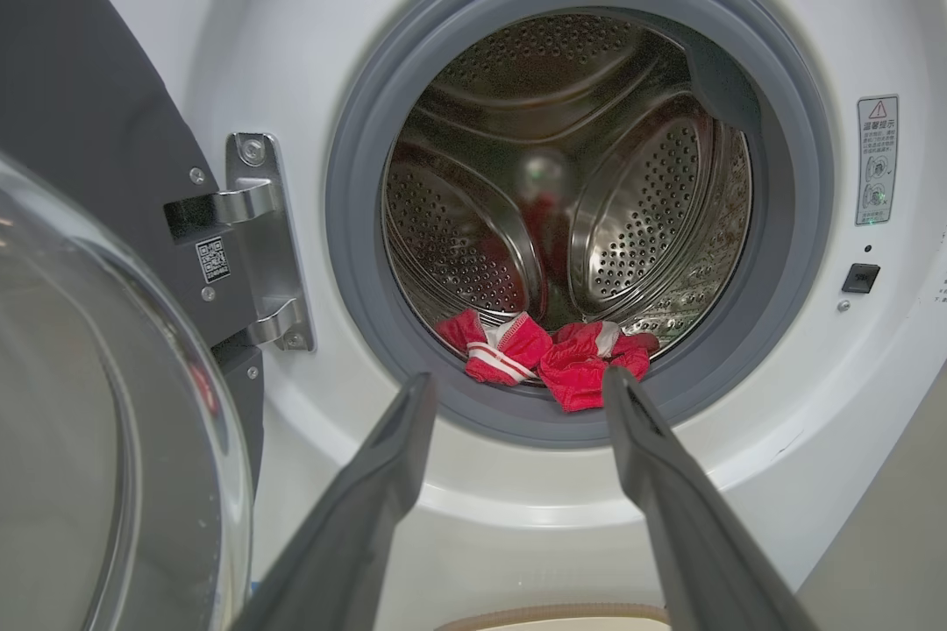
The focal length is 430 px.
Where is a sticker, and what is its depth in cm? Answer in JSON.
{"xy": [877, 110], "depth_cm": 24.6}
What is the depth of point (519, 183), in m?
0.57
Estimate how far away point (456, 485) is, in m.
0.36
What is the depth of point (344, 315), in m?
0.28
